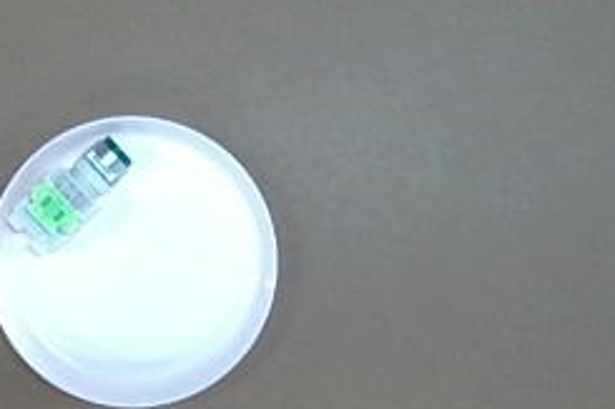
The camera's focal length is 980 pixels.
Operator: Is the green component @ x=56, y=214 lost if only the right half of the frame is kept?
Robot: yes
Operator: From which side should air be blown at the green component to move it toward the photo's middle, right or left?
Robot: left
